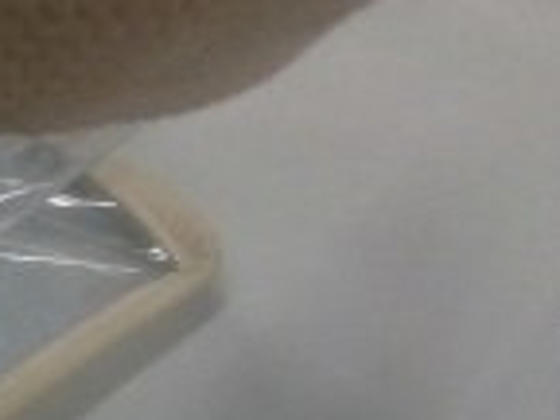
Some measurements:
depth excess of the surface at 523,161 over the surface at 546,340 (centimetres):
4.7
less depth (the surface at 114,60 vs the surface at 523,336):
surface at 114,60
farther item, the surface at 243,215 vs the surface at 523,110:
surface at 523,110
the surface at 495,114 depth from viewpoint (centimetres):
25.7
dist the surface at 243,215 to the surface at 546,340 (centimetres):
7.1
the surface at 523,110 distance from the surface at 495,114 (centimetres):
0.9
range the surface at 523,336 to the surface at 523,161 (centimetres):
6.3
